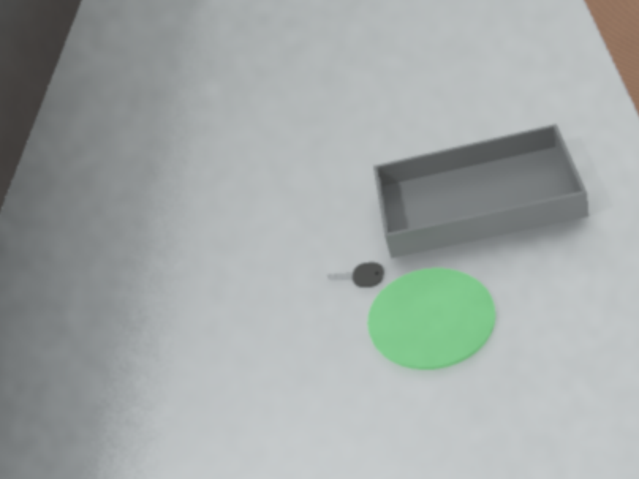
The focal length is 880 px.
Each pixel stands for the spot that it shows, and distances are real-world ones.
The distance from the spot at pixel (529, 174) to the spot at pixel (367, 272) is 17.6 cm.
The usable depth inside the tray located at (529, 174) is 2.4 cm.
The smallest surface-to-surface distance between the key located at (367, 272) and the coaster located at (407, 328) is 0.9 cm.
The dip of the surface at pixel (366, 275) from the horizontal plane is 1°.
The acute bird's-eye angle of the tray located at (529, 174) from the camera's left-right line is 3°.
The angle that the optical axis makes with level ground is 43°.
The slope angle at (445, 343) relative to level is 0°.
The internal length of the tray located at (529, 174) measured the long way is 16.3 cm.
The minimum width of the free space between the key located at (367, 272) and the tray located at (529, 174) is 1.2 cm.
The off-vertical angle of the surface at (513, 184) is 90°.
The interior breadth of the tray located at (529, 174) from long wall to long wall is 9.1 cm.
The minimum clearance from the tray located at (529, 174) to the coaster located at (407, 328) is 2.5 cm.
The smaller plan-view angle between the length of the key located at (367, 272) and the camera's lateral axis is 9°.
